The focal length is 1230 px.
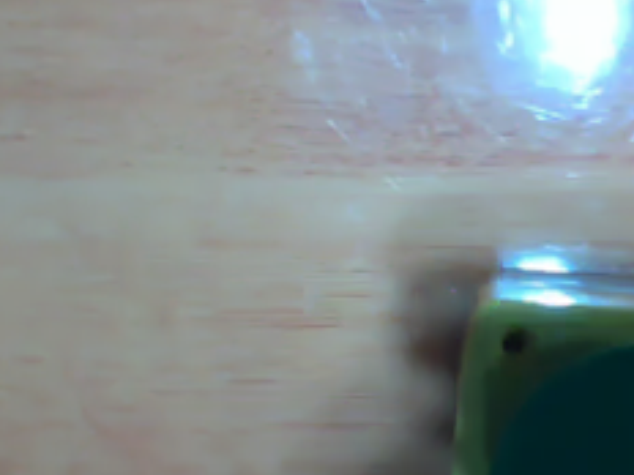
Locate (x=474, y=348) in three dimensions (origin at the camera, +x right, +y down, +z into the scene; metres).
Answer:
(0.030, 0.021, 0.235)

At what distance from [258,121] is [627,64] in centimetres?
9.0

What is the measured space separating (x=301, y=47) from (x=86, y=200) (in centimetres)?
6.6

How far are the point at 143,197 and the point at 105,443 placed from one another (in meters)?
0.06

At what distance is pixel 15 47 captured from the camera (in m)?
0.31

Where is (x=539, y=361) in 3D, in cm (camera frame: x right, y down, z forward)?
(4.2, 2.4, 23.2)

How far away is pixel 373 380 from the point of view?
0.30 m

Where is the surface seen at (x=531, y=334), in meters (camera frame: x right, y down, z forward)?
(0.041, 0.018, 0.233)

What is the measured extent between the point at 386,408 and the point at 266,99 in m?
0.08

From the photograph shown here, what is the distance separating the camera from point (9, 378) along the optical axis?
12.51 inches

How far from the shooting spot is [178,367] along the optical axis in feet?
1.02

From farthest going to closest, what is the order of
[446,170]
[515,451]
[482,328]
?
[446,170], [482,328], [515,451]

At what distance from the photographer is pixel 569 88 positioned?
0.960 ft

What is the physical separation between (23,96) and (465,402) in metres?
0.14

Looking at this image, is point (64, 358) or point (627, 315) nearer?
point (627, 315)

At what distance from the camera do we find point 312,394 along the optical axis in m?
0.31

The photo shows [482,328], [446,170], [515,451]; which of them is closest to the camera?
[515,451]

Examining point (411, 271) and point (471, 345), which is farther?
point (411, 271)

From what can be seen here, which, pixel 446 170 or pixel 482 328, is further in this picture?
pixel 446 170

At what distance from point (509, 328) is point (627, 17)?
0.10 metres

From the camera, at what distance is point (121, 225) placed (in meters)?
0.31

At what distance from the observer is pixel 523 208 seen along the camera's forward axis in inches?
11.66

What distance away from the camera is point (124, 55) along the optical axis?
12.11 inches
